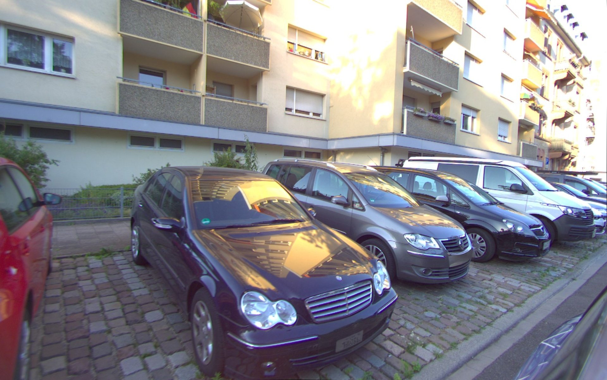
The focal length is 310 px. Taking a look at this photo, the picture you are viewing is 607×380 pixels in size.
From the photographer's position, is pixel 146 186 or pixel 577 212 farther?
pixel 577 212

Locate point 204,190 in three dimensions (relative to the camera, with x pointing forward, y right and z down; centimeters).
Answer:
(500, -152, 7)

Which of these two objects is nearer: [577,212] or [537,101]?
[577,212]

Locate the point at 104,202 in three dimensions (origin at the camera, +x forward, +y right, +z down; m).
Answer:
(8.44, -5.24, 0.42)

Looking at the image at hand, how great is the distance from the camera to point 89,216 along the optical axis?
695 centimetres

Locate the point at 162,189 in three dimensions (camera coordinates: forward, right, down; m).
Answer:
(3.83, -1.67, 0.04)

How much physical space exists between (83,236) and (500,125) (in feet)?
74.1

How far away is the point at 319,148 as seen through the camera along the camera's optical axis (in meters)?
16.1

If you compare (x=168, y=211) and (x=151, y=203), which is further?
(x=151, y=203)

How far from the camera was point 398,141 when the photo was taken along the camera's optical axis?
12.3 meters

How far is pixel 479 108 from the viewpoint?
60.7 ft

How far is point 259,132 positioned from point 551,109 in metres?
27.5

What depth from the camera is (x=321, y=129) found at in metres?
16.0

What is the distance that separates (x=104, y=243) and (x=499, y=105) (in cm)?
2243

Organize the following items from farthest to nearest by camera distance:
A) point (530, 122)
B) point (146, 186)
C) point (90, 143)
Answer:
1. point (530, 122)
2. point (90, 143)
3. point (146, 186)

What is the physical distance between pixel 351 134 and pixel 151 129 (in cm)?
871

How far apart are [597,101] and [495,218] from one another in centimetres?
4641

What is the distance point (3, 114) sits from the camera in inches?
343

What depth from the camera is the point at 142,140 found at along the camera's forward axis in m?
11.5

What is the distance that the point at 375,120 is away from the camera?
45.8 ft

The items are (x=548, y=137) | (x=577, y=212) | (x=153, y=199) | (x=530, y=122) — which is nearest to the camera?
(x=153, y=199)

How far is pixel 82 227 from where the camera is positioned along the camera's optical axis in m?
6.36

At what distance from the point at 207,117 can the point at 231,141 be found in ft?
5.03
